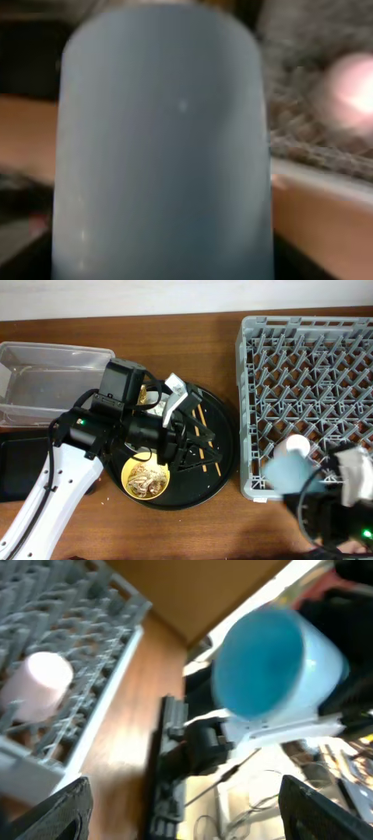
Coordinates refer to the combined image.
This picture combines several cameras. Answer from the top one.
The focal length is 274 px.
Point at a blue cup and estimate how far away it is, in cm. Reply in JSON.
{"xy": [163, 137], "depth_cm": 6.6}
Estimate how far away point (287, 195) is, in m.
0.381
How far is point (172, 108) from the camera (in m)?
0.068
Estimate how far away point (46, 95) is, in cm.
60.0
